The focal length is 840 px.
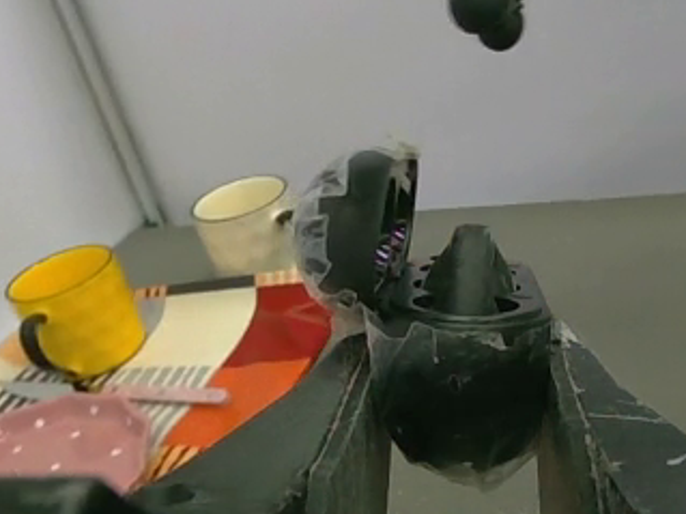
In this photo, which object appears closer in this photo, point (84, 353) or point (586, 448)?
point (586, 448)

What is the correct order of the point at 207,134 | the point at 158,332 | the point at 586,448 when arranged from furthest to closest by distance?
the point at 207,134 > the point at 158,332 > the point at 586,448

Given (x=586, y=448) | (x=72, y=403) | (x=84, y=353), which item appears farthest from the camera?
(x=84, y=353)

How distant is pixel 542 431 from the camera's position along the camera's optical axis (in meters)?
0.116

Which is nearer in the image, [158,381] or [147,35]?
[158,381]

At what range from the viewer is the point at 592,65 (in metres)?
0.769

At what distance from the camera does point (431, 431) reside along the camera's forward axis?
110mm

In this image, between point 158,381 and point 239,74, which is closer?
point 158,381

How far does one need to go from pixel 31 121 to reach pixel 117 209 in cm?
15.4

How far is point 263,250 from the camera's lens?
75.3 centimetres

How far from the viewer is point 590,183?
833mm

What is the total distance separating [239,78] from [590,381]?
863 millimetres

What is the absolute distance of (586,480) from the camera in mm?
80

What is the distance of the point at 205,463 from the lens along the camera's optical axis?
0.292ft

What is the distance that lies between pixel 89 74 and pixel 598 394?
0.970m

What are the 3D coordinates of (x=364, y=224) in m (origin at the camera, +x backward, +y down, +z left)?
(-0.112, -0.004, -0.003)

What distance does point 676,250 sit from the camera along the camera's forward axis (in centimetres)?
66.0

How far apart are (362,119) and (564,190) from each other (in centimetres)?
22.7

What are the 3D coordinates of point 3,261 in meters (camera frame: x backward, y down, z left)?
(-0.896, 0.003, 0.338)

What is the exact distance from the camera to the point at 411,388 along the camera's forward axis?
0.109 m

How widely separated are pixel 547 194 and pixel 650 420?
0.789 meters

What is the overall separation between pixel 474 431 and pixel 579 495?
0.100ft

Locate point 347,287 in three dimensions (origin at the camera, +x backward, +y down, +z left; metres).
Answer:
(-0.112, 0.004, -0.001)
